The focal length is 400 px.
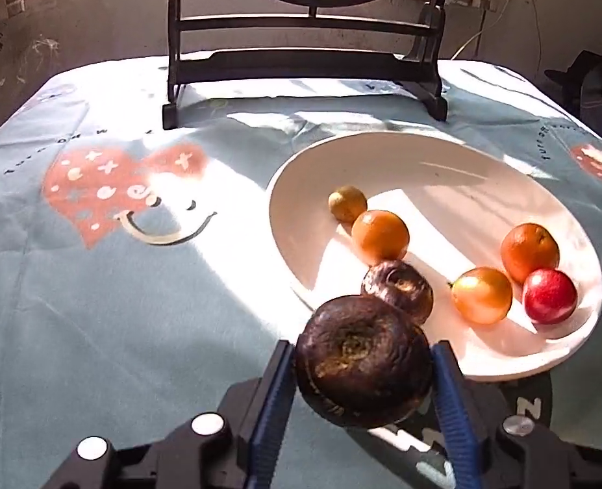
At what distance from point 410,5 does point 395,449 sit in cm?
116.5

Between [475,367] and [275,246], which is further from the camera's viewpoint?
[275,246]

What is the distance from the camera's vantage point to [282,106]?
1.512 ft

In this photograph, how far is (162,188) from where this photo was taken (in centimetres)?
32.8

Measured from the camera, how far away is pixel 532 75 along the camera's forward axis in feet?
3.75

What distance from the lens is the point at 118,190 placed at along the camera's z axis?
31.8 centimetres

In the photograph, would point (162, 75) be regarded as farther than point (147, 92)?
Yes

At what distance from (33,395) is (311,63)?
0.47 meters

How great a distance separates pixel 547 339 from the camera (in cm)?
21.7

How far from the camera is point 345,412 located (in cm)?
10.7

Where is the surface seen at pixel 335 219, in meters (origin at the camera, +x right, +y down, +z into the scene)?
(0.026, -0.019, 0.304)

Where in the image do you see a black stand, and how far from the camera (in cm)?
[307,70], 48.8 cm

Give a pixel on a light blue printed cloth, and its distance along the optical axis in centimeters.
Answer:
[57, 328], 21.6 centimeters

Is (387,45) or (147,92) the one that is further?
(387,45)

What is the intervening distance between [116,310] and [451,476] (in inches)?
8.51

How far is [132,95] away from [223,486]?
20.83 inches

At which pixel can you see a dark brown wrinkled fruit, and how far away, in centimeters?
[362, 358], 11.0 centimeters

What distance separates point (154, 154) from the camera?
0.37 metres

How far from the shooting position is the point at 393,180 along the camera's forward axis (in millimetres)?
348

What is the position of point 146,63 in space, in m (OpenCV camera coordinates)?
(-0.263, -0.292, 0.576)
